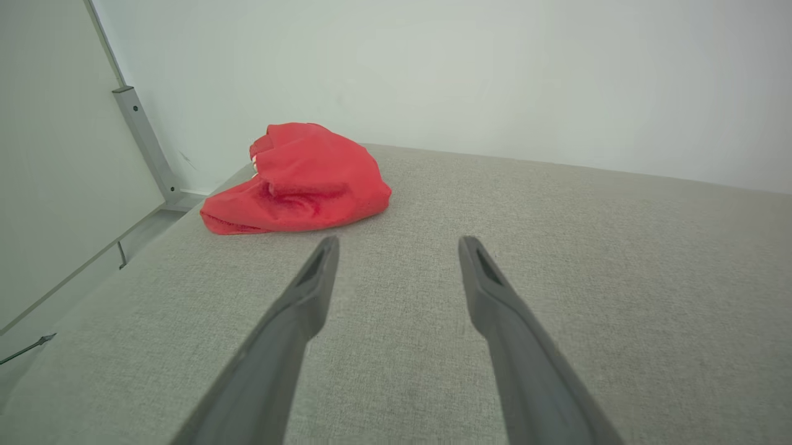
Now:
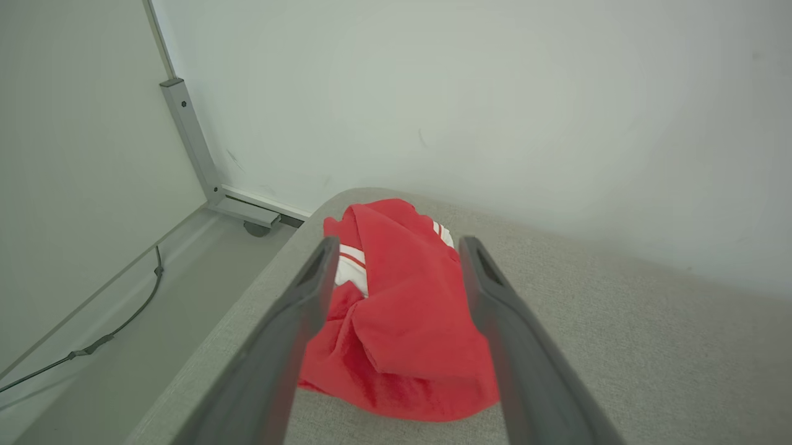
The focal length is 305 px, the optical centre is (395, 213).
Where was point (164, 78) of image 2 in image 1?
[115, 85]
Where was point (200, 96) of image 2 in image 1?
[152, 103]
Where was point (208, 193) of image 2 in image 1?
[166, 194]
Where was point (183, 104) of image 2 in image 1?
[135, 108]
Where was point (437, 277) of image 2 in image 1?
[321, 131]
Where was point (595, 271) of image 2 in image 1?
[467, 155]
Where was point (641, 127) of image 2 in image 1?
[497, 62]
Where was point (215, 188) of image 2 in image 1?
[172, 187]
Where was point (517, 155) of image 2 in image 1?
[417, 104]
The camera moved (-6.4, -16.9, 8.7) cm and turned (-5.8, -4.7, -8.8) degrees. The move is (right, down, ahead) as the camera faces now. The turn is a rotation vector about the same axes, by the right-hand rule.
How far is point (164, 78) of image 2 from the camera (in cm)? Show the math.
Match in image 1: (115, 85)
Lens distortion: too large to triangulate
Estimated depth ≈ 54.1 cm
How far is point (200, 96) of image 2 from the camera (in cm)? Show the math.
Match in image 1: (152, 103)
Lens distortion: too large to triangulate
Estimated depth ≈ 60.9 cm
